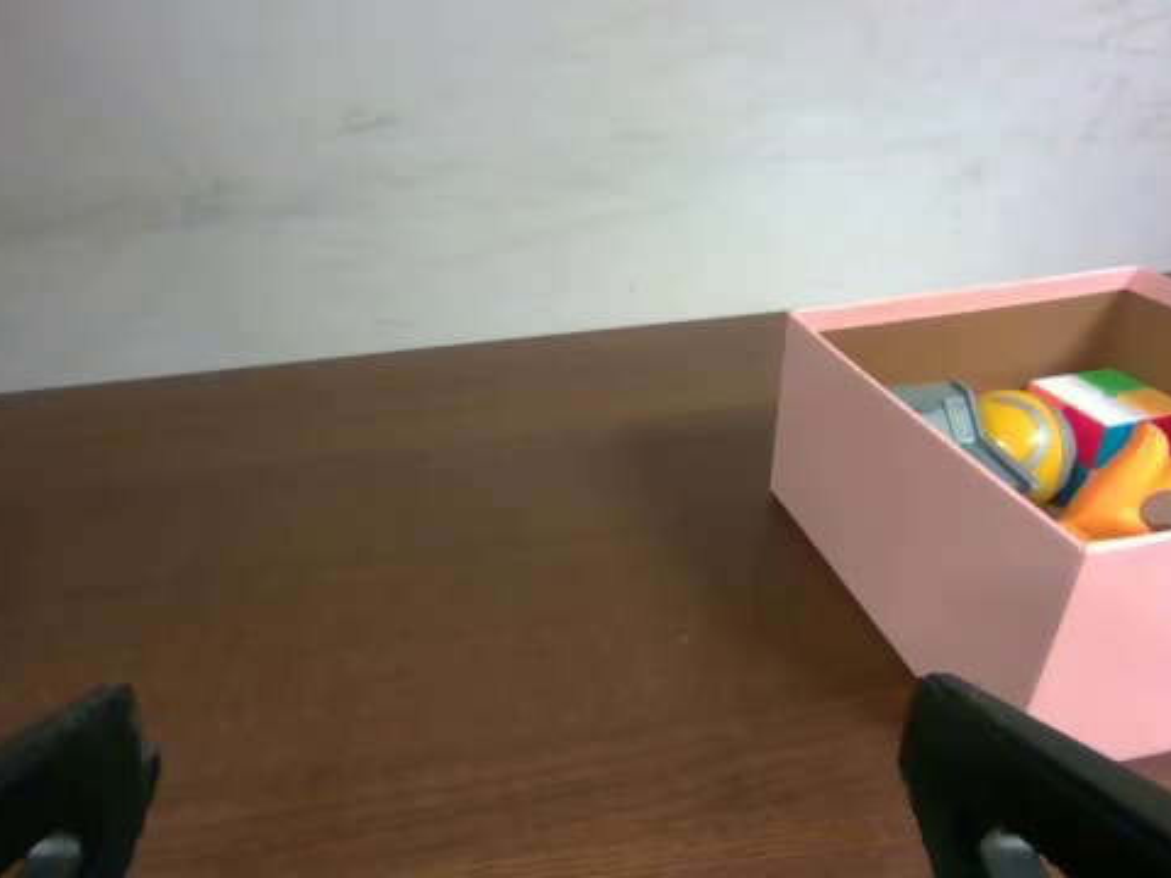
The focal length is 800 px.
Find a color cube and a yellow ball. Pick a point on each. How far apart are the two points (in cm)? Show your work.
Color cube: pixel (1103, 398), depth ~ 38.4 cm
Yellow ball: pixel (1028, 430), depth ~ 36.1 cm
Gap across the image ~ 5.4 cm
Depth gap = 38.4 - 36.1 = 2.3 cm
Distance = sqrt(gap across the image**2 + depth gap**2) = sqrt(5.4**2 + 2.3**2) = 5.9 cm
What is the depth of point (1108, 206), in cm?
62.9
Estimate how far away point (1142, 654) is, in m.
0.24
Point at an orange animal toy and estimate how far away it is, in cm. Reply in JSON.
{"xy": [1125, 503], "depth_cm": 28.6}
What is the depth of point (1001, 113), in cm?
58.4
